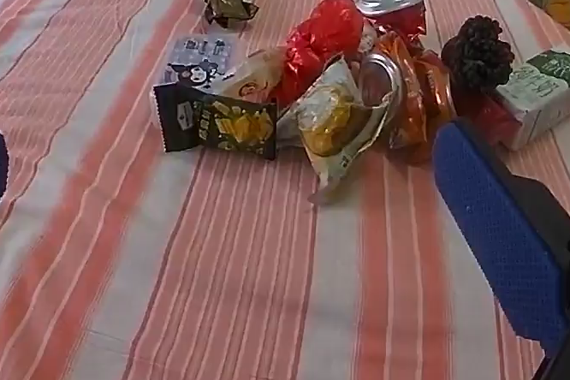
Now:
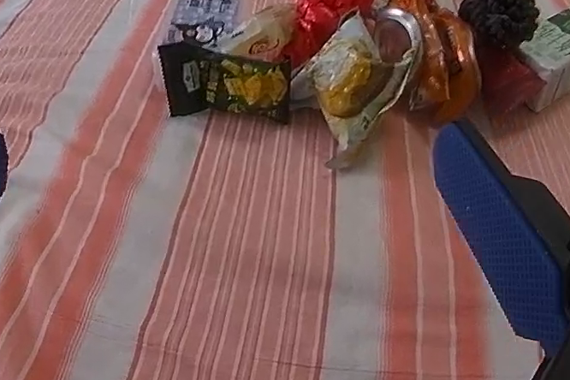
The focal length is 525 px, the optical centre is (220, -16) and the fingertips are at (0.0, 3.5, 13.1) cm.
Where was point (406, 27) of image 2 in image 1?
[387, 71]
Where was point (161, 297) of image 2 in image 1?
[151, 317]
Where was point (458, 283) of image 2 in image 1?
[426, 311]
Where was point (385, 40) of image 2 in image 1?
[367, 83]
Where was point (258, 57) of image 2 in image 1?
[247, 99]
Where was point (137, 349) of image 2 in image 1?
[129, 362]
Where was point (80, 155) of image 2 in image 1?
[81, 186]
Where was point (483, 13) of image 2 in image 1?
[460, 58]
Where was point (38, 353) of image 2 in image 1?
[38, 364]
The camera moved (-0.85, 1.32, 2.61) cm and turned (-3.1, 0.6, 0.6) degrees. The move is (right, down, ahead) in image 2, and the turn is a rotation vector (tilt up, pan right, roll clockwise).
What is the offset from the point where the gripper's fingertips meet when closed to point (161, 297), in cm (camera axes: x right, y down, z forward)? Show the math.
Match in image 1: (151, 317)
Lens distortion: too large to triangulate
Depth ≈ 22.3 cm
Right of the camera ≈ -2.9 cm
Down from the camera ≈ 15.4 cm
Offset = (right, down, depth) - fingertips = (-2.9, 15.4, 22.3) - (0.0, 3.5, 13.1) = (-2.9, 11.9, 9.2) cm
If I closed now, would that point be between the fingertips? no
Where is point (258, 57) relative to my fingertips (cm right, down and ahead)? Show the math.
Match in image 1: (247, 99)
Lens distortion: too large to triangulate
Depth ≈ 34.6 cm
Right of the camera = (x - centre x) * depth / focal length = (258 - 220) * 34.6 / 525 = 2.5 cm
Down from the camera = (y - centre y) * depth / focal length = (57 - (-16)) * 34.6 / 525 = 4.8 cm
Offset = (right, down, depth) - fingertips = (2.5, 4.8, 34.6) - (0.0, 3.5, 13.1) = (2.5, 1.3, 21.5) cm
If I closed now, would that point be between the fingertips? no
